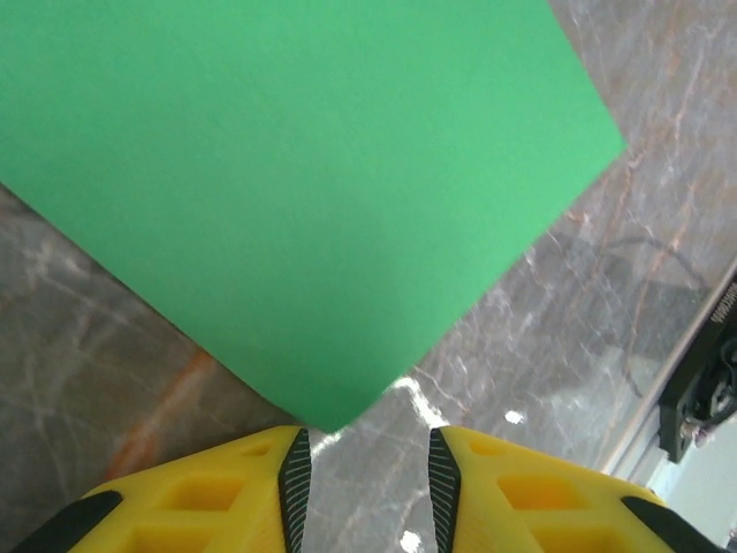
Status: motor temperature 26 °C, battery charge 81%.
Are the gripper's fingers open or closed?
Open, with a gap between them
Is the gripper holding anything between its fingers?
No, there is nothing held between the gripper's fingers.
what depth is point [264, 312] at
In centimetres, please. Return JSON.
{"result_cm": 8.4}
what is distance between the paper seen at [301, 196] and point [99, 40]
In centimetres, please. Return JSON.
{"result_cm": 3.8}
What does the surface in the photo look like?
Grey marble with pale and rusty veins
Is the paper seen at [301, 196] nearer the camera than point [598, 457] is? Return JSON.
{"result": true}
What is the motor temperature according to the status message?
The motor temperature is 26 °C.
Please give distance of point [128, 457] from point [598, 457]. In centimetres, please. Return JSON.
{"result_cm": 22.7}
